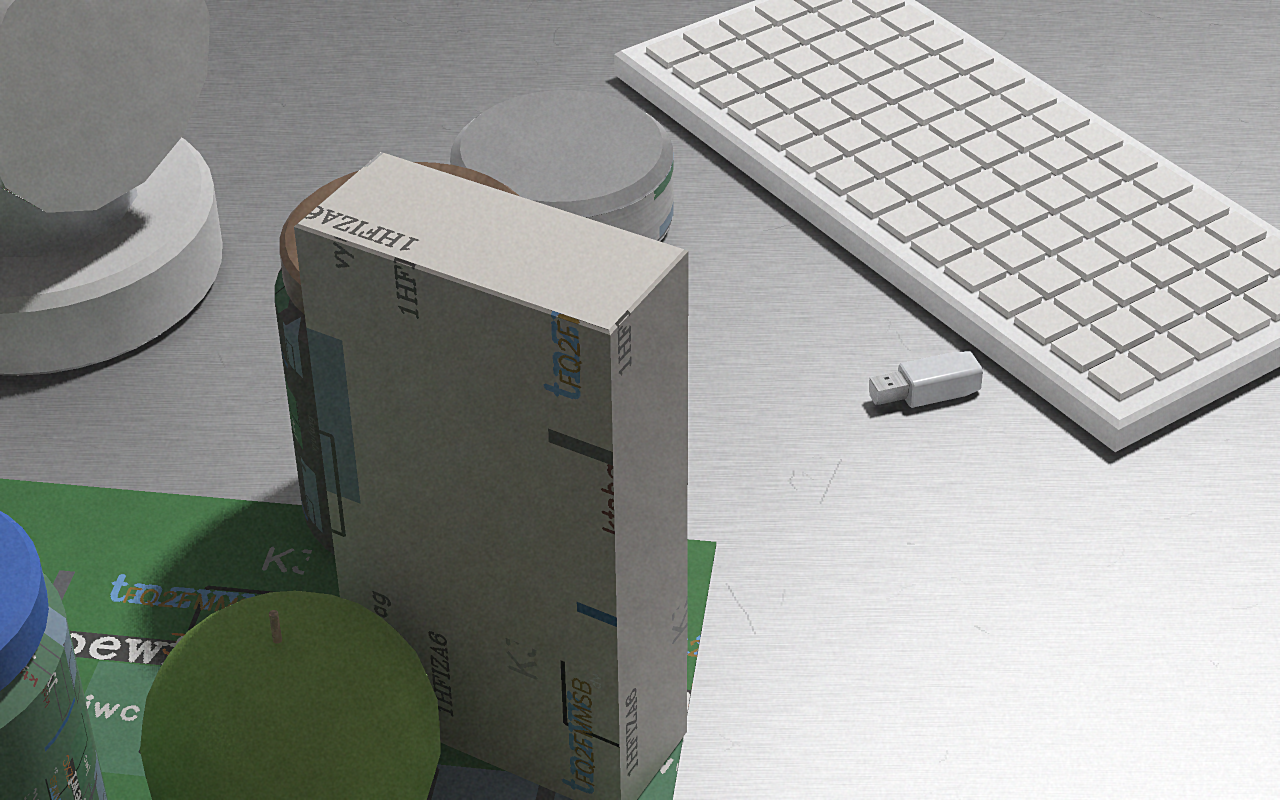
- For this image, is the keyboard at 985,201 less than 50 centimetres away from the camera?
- no
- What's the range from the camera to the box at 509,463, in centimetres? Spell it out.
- sixty-three centimetres
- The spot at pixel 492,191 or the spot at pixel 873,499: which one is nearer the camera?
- the spot at pixel 492,191
